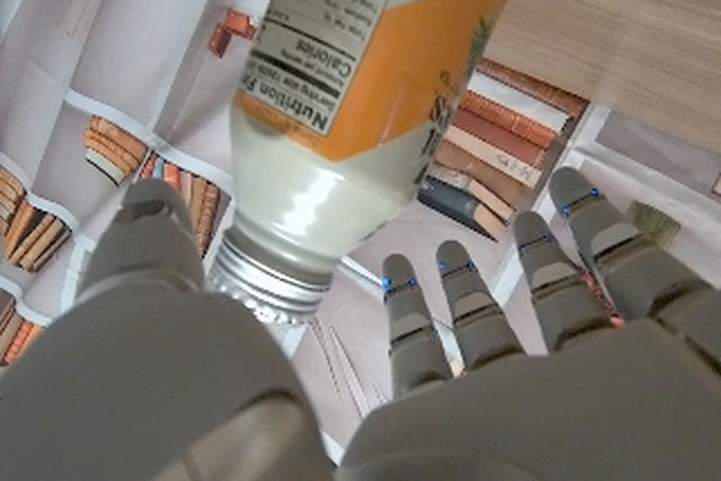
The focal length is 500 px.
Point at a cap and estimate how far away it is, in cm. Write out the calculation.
Position in the image: (279, 291)
Opposite edges: (217, 258), (317, 309)
Apparent size = sqrt((317 - 217)^2 + (309 - 258)^2) = 112 px
Physical size ≈ 3.3 cm
Depth = focal length * physical size / apparent size = 500 * 3.3 / 112 = 14.7 cm
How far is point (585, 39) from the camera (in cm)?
32.4
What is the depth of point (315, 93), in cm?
13.1
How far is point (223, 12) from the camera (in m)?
0.622
